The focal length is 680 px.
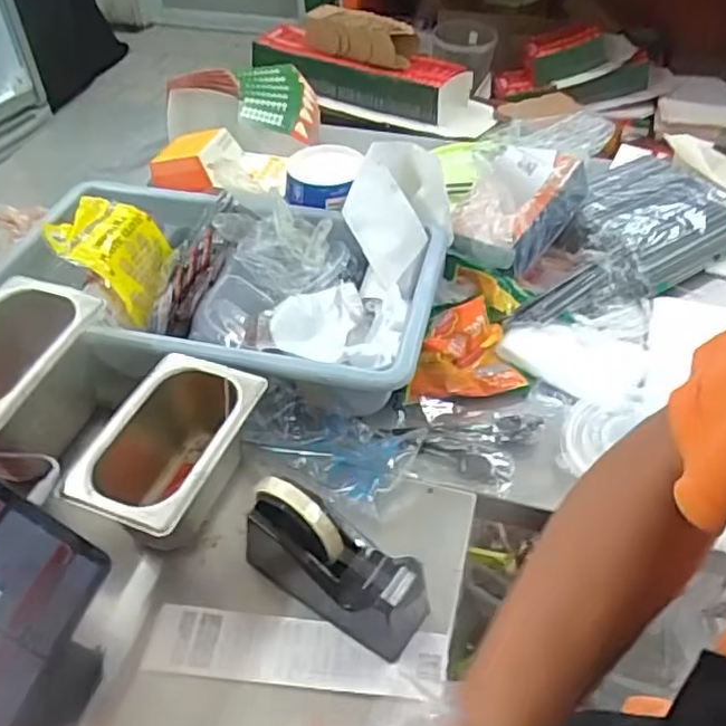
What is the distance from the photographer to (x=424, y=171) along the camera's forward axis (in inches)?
32.77

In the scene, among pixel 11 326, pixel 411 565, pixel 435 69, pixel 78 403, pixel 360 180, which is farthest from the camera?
pixel 435 69

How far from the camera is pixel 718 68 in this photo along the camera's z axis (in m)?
2.370

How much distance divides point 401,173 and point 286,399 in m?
0.321

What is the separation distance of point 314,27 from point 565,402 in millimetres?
1485

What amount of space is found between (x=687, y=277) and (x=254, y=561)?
629 mm

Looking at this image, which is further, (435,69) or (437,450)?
(435,69)

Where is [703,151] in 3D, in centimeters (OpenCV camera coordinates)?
(55.8, -34.7, 111.9)

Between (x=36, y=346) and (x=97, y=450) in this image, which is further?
(x=36, y=346)

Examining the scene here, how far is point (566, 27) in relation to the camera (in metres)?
2.191

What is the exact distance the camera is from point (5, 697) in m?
0.481

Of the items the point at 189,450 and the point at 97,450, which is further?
the point at 189,450

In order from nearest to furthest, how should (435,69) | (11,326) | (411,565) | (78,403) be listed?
(411,565)
(11,326)
(78,403)
(435,69)

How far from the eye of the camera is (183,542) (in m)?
0.636

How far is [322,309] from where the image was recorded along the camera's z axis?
755 millimetres

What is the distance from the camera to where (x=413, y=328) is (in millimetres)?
681

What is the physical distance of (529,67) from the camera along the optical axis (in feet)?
7.111

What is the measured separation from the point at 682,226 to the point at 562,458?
0.386 m

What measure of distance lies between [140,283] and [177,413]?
0.640 ft

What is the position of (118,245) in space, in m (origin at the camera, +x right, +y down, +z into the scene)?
(-0.278, -0.134, 0.777)

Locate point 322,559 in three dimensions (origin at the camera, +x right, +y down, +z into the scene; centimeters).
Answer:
(-3.3, 16.0, 55.9)

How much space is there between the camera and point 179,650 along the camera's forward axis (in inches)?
21.97

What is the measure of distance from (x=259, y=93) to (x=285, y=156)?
0.401 feet
